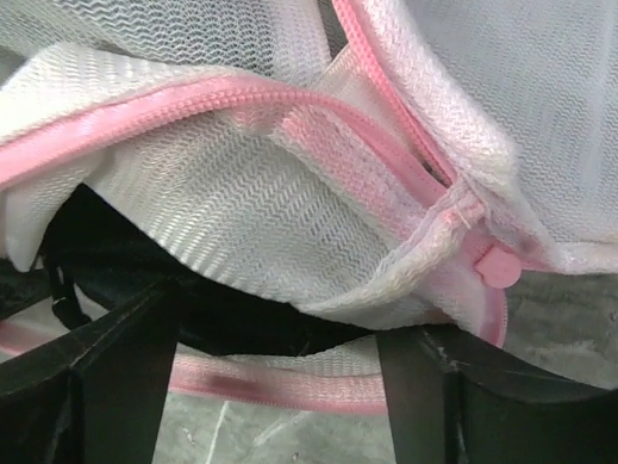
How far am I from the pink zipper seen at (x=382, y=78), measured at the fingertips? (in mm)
74 mm
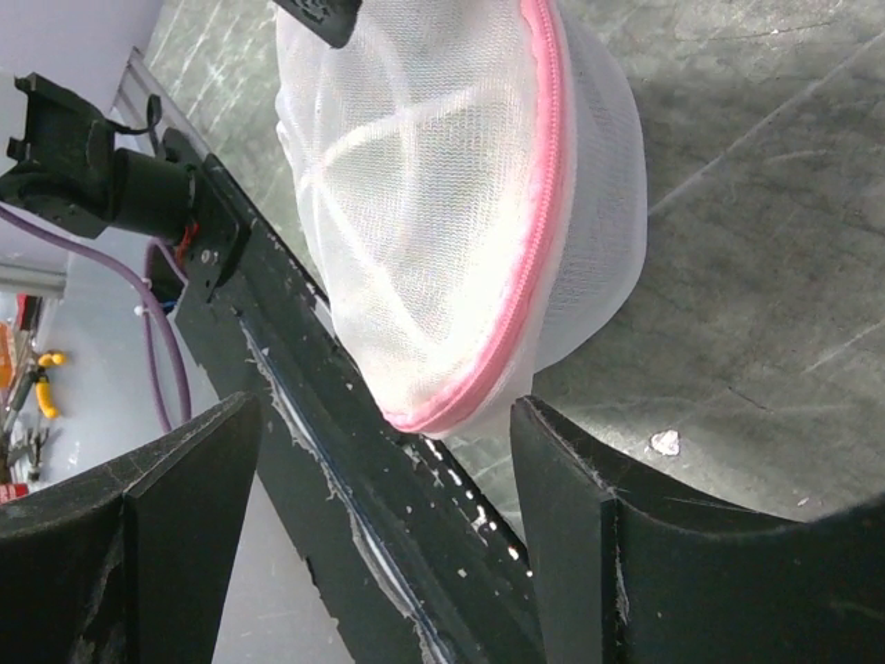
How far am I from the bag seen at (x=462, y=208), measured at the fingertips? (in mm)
52 mm
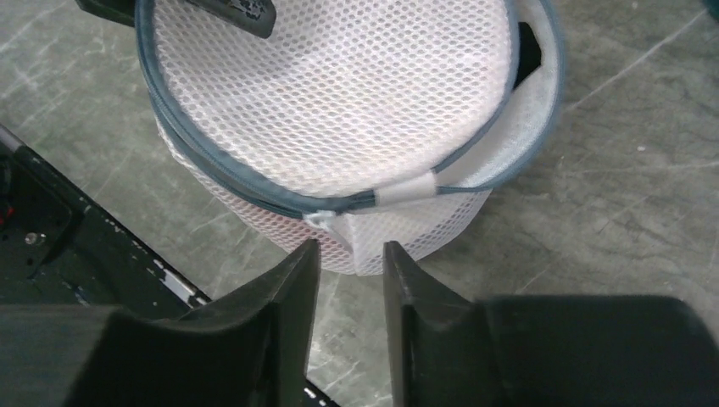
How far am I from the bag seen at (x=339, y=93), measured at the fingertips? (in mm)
63 mm
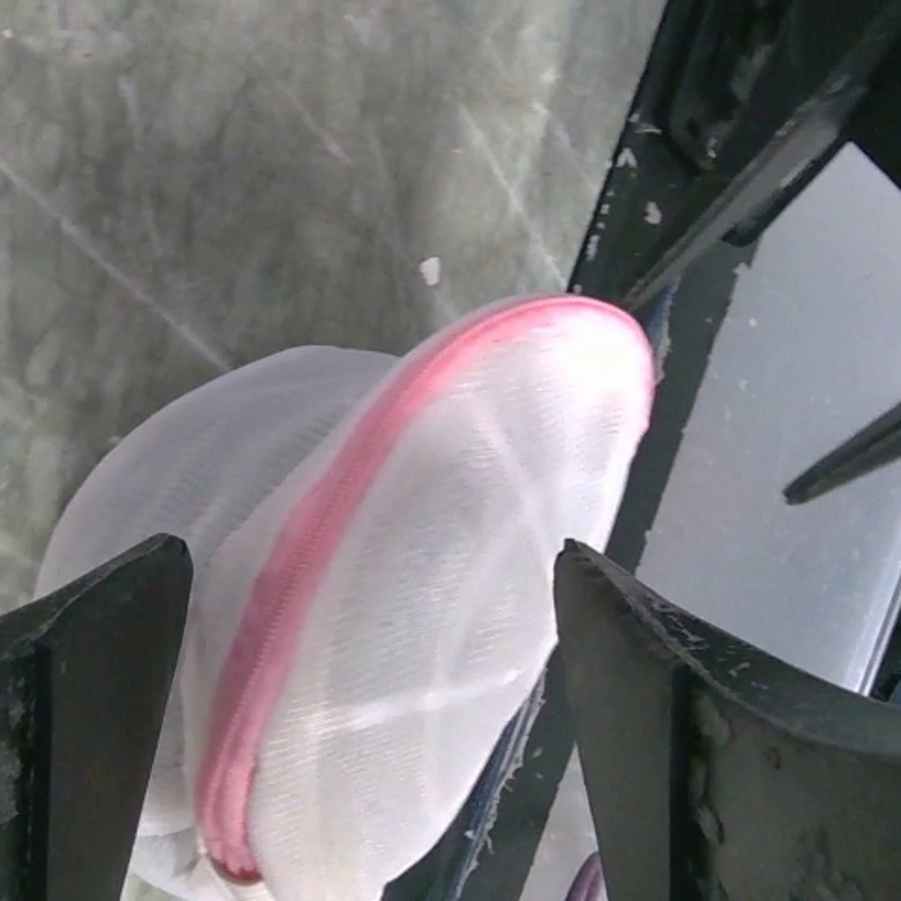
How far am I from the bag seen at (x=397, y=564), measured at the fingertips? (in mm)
6 mm
